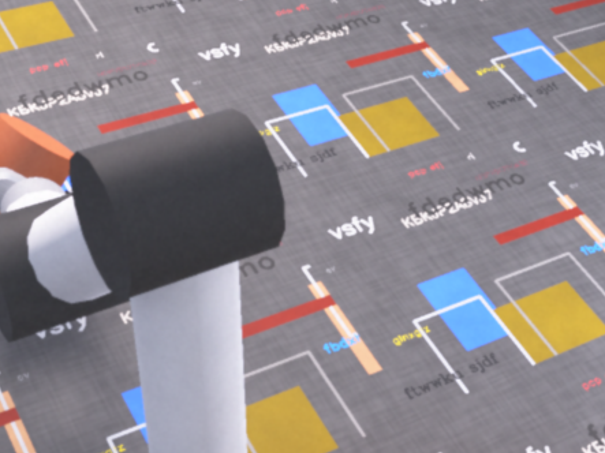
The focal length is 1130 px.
So is the surface at <131, 358> further from the camera than 200 centimeters, would you say? (Y/N) Answer: N.
what depth is the surface at <467, 435> at Answer: About 111.9 centimeters.
Distance of the surface at <290, 416> from the lens? Answer: About 111.6 centimeters.
Length of the straight line joining the surface at <403, 83> and the surface at <537, 124>? Answer: About 18.5 centimeters.
Measure the surface at <197, 386> to the surface at <290, 416>, straight line. Answer: About 37.6 centimeters.
Please report the distance between the lens and the surface at <197, 386>. Answer: About 75.3 centimeters.
